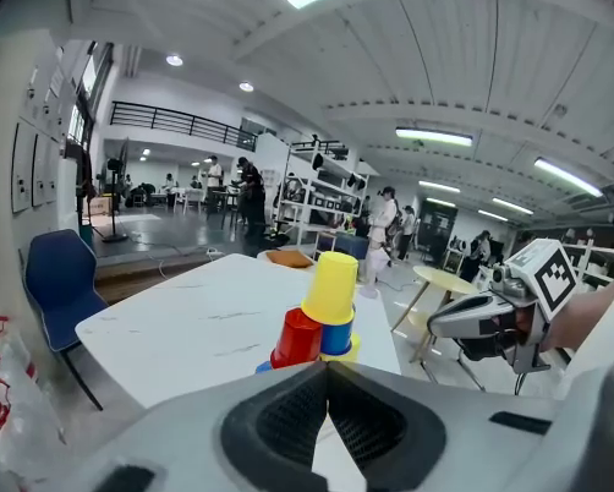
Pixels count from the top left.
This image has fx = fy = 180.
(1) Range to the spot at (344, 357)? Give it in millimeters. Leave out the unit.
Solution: 265
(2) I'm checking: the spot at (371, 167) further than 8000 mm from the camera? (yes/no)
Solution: No
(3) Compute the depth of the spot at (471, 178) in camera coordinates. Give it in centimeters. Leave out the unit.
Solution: 377.9
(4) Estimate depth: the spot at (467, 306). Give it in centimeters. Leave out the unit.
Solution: 19.8
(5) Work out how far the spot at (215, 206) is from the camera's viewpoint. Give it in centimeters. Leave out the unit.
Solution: 466.7
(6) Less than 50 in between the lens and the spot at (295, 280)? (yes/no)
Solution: Yes
